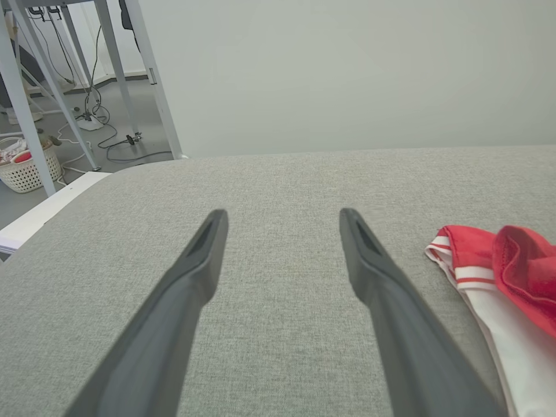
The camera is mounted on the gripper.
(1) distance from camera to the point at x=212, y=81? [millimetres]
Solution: 597 mm, roughly.
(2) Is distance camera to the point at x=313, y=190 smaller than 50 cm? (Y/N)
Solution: Y.
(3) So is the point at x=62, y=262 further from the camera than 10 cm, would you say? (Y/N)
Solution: Y.
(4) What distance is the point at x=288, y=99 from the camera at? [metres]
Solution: Depth: 0.602 m.
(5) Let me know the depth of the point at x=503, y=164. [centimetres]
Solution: Around 35.0 cm.
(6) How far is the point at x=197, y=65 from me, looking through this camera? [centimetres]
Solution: 58.0 cm from the camera.
